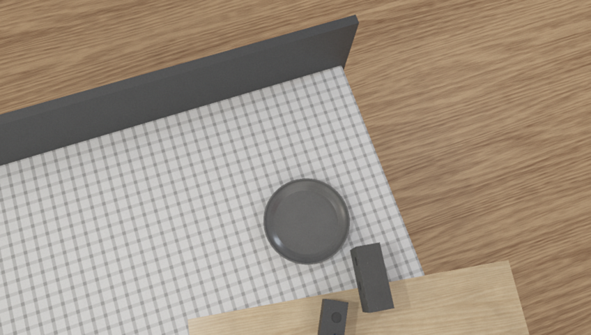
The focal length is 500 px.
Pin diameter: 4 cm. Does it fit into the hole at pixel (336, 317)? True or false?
false

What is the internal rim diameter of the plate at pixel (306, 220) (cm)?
18

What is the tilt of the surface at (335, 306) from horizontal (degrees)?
0

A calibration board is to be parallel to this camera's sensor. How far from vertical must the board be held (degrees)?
75

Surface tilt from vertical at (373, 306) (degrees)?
90

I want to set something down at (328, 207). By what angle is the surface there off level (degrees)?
0

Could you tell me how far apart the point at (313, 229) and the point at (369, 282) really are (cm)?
17

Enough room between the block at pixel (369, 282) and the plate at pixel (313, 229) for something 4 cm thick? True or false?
false

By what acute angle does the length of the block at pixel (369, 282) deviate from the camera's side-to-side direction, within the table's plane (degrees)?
80

